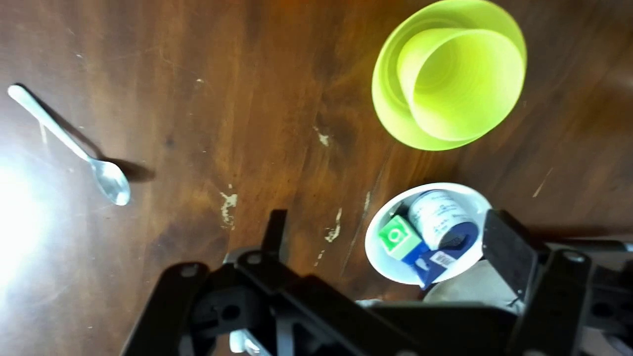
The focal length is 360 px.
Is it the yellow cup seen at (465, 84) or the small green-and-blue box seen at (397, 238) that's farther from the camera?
the small green-and-blue box
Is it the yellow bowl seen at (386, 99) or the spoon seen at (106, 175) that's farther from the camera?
the spoon
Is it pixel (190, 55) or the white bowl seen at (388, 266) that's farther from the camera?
the white bowl seen at (388, 266)
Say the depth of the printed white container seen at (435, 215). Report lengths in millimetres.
356 mm
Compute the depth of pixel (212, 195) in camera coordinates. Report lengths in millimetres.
382 mm
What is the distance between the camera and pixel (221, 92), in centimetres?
32.6 cm
